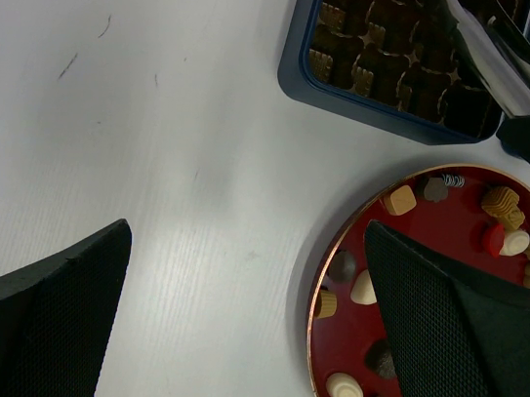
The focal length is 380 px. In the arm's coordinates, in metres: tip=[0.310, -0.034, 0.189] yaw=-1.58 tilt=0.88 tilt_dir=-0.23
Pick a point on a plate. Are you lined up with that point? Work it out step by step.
Plate: pixel (450, 225)
Where the gripper would land if lowered straight down: (196, 202)
Gap right in the image ≈ 0.250 m
Gap up in the image ≈ -0.029 m
Image right, in the arm's axes = (cos(yaw), sin(yaw)) = (cos(-1.58), sin(-1.58)) = (-0.009, -1.000)
Image up, in the arm's axes = (-sin(yaw), cos(yaw)) = (1.000, -0.009)
Move = gap right × image right + gap up × image up = 0.250 × (-0.009, -1.000) + (-0.029) × (1.000, -0.009) = (-0.031, -0.250) m
New position = tip + move = (0.310, -0.034) + (-0.031, -0.250) = (0.279, -0.284) m
Distance to move = √((-0.031)² + (-0.250)²) = 0.252 m
Lined up (within 0.02 m)? 0.252 ≥ 0.02, so no
